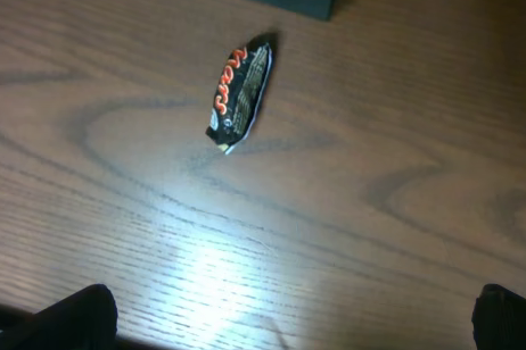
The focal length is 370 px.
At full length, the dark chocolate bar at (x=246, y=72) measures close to 9 cm.
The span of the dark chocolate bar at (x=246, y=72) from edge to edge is 3 cm.
